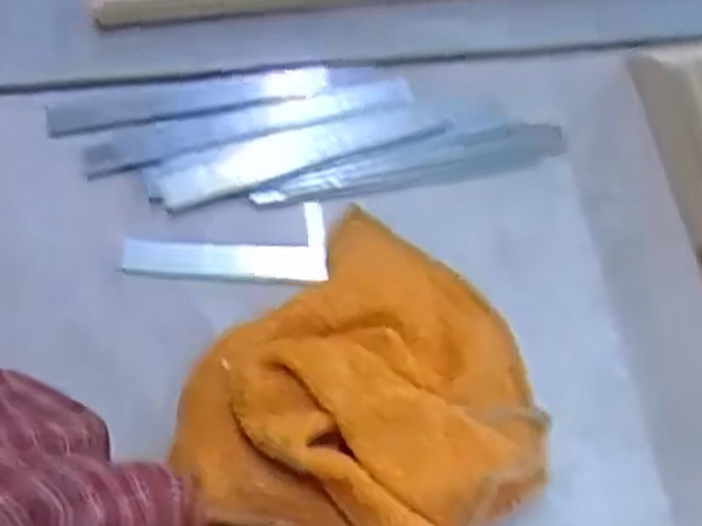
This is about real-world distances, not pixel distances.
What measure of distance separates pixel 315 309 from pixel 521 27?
163 mm

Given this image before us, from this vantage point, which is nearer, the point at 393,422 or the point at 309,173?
the point at 393,422

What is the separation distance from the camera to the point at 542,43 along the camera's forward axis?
399mm

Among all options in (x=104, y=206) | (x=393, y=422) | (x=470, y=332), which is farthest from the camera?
(x=104, y=206)

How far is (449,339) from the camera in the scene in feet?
1.083

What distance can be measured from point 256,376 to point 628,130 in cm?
18.1

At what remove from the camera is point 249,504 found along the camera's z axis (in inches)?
11.67

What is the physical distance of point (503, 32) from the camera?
0.398 meters

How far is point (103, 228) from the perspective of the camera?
0.358 metres

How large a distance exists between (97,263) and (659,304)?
21.4 centimetres

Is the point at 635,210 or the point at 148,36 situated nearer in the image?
the point at 635,210

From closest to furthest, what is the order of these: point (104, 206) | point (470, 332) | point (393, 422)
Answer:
point (393, 422)
point (470, 332)
point (104, 206)

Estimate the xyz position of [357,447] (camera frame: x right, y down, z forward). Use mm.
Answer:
(2, 60, 296)

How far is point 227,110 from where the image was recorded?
1.238ft

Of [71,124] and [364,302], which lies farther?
[71,124]

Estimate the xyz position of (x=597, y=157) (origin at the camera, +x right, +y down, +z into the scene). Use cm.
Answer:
(9.9, -4.2, 36.9)

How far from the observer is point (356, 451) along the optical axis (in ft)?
0.971

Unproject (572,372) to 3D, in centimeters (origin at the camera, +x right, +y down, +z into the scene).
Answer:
(8.0, 4.0, 33.1)

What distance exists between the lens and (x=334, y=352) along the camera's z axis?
11.90 inches

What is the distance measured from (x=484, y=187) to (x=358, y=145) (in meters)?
0.054

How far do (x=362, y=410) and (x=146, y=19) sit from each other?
0.666 ft

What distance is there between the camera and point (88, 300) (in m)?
0.352

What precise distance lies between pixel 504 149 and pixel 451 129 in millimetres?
24
